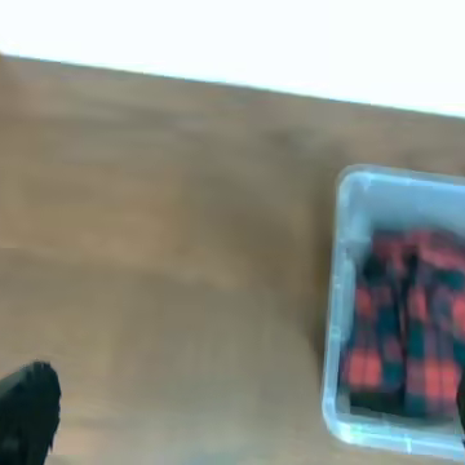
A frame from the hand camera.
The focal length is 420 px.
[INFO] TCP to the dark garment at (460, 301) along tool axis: 292 mm
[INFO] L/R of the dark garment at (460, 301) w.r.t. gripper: right
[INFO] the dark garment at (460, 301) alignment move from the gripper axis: 221 mm to the right; 185 mm down
